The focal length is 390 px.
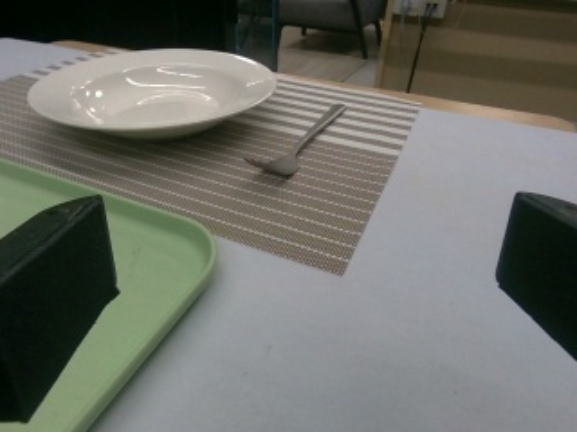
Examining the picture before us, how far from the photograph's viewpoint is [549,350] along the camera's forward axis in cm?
17.7

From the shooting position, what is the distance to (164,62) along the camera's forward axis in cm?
41.9

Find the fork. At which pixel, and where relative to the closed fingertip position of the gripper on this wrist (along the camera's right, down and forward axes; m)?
(283, 166), offset (-0.009, -0.044, 0.187)

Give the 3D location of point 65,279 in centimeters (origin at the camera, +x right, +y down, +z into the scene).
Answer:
(-4.1, 1.2, 7.0)

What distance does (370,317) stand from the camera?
0.19 m

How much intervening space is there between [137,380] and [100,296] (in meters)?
0.10

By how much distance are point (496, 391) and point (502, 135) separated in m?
0.28

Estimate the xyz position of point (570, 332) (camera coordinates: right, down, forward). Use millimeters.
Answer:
(48, 20, 67)

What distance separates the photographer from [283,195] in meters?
0.27

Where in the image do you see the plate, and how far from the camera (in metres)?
(152, 89), 0.404 metres

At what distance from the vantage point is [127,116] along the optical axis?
35.4cm

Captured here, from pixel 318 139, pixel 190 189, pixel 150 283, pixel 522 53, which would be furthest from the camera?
pixel 522 53

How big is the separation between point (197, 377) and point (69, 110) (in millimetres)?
265

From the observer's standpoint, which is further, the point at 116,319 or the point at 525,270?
the point at 116,319

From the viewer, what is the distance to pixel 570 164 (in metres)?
0.33

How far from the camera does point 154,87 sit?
0.41 meters

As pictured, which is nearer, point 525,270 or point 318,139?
point 525,270

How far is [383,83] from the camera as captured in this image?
154.1cm
